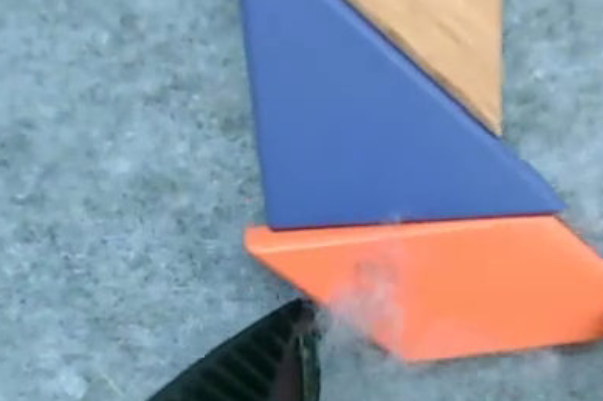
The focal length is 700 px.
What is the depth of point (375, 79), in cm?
10.0
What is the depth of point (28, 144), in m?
0.11
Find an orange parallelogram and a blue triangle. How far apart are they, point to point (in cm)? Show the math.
Orange parallelogram: pixel (468, 287), depth ~ 11.1 cm
Blue triangle: pixel (365, 143), depth ~ 10.2 cm
Difference across the image ~ 2.8 cm
Depth difference = 11.1 - 10.2 = 0.9 cm
Distance = sqrt(difference across the image**2 + depth difference**2) = sqrt(2.8**2 + 0.9**2) = 2.9 cm
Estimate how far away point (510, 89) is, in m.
0.11
